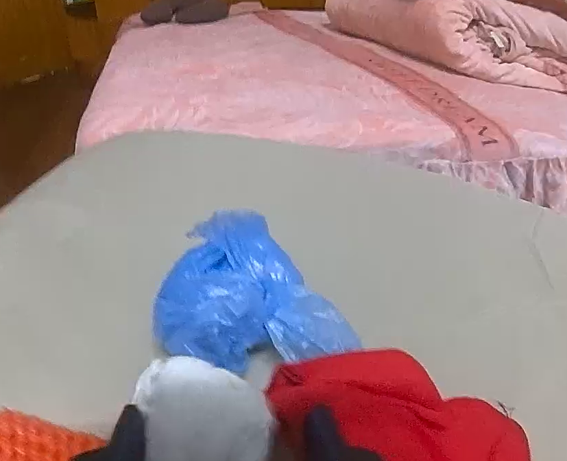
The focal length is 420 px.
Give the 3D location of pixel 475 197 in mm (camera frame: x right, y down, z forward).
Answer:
(157, -32, 319)

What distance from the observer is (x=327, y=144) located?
1.892ft

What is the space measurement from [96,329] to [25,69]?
11.962 feet

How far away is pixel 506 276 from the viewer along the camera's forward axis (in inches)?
9.86

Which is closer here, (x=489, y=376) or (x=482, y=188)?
(x=489, y=376)

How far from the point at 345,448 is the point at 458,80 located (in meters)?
0.957

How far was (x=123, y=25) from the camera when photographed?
163.1 centimetres

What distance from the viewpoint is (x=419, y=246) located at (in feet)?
0.880

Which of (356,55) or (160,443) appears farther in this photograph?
(356,55)

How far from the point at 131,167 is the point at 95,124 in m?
0.313

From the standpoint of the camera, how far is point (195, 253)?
199 mm

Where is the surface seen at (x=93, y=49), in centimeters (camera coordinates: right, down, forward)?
(-135.3, -143.8, 274.6)

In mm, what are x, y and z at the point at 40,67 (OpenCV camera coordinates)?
(-1930, -1470, 2901)

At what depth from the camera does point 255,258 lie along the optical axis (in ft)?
0.649

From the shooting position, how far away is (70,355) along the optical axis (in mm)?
189

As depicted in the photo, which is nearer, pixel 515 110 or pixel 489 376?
pixel 489 376

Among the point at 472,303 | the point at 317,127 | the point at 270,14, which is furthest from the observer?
the point at 270,14

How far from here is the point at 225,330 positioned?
16.5 cm

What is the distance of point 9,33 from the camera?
8.716ft

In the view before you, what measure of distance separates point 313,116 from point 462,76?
0.515 metres

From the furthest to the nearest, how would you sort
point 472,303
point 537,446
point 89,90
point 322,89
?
point 89,90 > point 322,89 > point 472,303 > point 537,446

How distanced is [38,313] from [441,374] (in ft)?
0.740

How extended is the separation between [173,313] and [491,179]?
66.8cm
